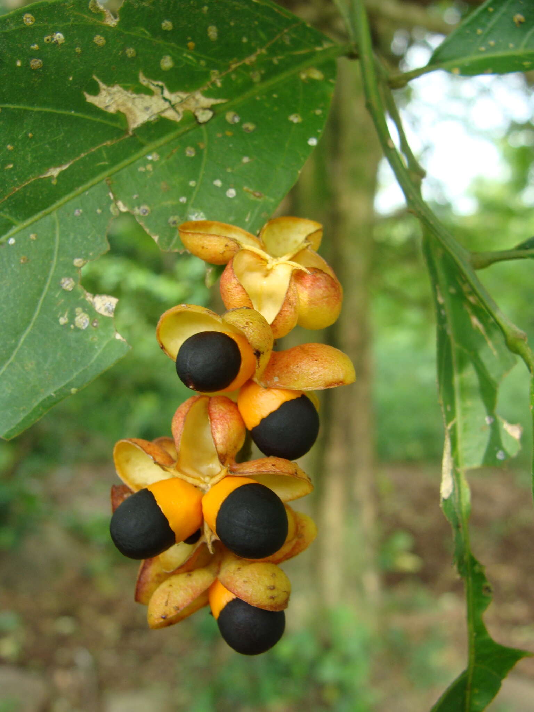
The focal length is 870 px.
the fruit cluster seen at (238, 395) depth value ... 0.13 meters
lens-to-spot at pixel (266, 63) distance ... 0.16 meters
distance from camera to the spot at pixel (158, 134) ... 0.15 meters
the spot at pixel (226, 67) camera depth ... 0.15 meters
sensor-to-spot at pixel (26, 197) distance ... 0.15 meters
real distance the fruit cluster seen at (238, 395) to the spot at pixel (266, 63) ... 0.06 meters
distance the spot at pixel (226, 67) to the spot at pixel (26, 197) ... 0.04 meters
